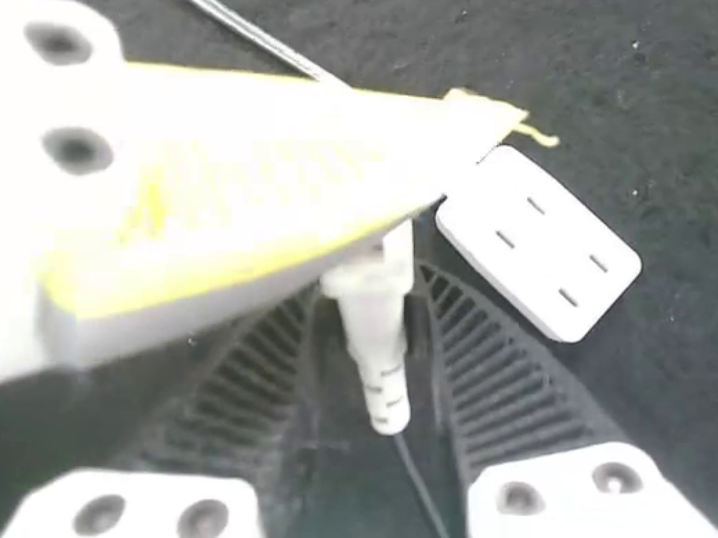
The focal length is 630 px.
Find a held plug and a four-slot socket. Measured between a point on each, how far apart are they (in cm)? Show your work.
Held plug: pixel (375, 338), depth: about 11.4 cm
Four-slot socket: pixel (541, 260), depth: about 15.6 cm
Offset in the image plane: about 3.9 cm
Depth offset = 15.6 - 11.4 = 4.2 cm
Straight-line distance = sqrt(offset in the image plane^2 + depth offset^2) = sqrt(3.9^2 + 4.2^2) = 5.7 cm
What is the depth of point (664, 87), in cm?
18.9
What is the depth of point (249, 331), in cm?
10.2
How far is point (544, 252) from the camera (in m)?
0.157
